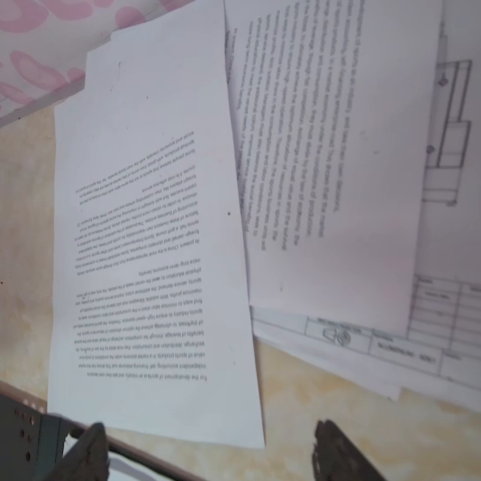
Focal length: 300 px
Prompt: If you faced the camera, which of your ears, right or left, would be nearer to the technical drawing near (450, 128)?
Response: left

Prompt: Which way should the gripper move sideways to bump into the technical drawing, right or left, from the camera's view?
Response: right

